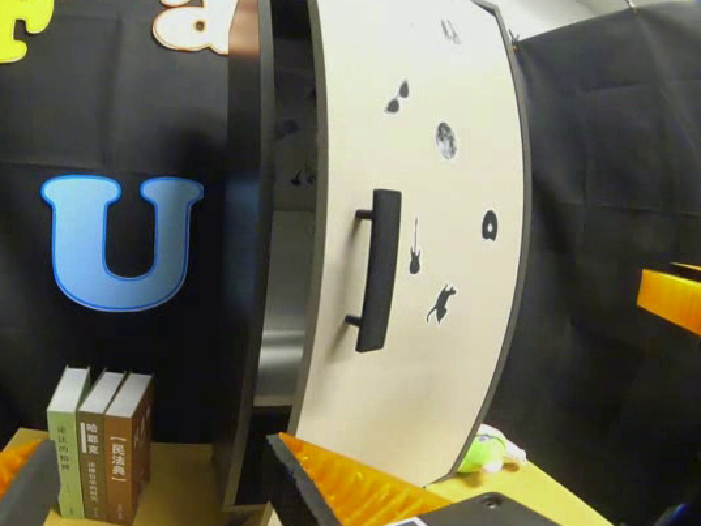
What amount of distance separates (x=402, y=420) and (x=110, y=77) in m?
0.885

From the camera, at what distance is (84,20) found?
2.097ft

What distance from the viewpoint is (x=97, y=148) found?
0.696 metres

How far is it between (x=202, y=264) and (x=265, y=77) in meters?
0.530

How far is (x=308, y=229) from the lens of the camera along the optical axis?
780 millimetres

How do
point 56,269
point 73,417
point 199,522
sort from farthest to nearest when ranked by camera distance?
1. point 56,269
2. point 199,522
3. point 73,417

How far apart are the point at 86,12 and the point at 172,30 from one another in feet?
0.690

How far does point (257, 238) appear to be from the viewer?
0.457m

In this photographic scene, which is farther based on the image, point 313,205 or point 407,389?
point 313,205

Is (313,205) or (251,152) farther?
(313,205)

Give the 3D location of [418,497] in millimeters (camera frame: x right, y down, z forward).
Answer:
(30, 78, 109)

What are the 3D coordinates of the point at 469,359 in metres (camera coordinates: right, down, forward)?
(0.164, 0.134, 0.516)

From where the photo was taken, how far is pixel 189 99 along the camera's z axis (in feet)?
2.602

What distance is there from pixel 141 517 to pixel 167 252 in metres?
0.603

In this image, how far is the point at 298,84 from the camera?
2.517ft

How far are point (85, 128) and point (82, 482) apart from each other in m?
0.766

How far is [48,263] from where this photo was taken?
66.1cm

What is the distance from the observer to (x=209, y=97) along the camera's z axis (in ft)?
2.676

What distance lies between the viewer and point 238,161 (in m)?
0.584

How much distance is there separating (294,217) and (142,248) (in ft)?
1.057

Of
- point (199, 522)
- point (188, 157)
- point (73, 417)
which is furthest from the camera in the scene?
point (188, 157)

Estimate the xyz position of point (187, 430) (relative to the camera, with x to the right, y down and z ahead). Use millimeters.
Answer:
(-351, 463, 875)

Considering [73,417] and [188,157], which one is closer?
[73,417]
